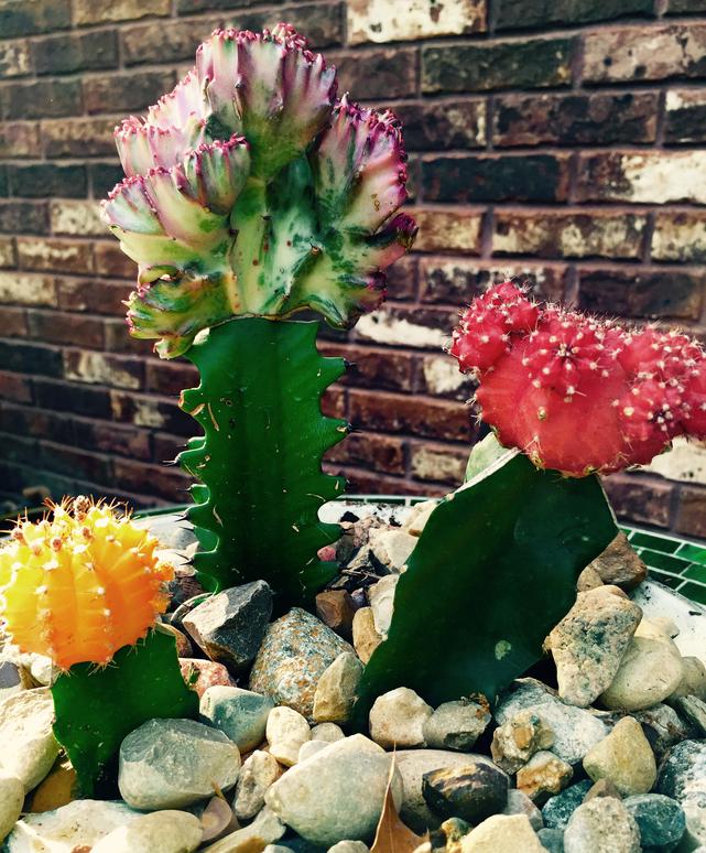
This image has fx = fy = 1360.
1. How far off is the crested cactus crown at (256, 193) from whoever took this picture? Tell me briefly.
Estimated at 43.4 cm.
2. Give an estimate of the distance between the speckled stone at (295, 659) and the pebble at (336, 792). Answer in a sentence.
The distance is about 6.9 cm.
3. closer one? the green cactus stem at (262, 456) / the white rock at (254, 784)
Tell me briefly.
The white rock, it seems.
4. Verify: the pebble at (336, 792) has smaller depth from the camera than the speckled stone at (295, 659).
yes
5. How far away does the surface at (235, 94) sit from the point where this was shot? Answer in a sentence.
The depth is 41.0 cm.
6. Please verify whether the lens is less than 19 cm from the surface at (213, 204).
no
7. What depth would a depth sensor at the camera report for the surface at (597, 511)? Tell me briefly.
Roughly 39.1 cm from the viewpoint.
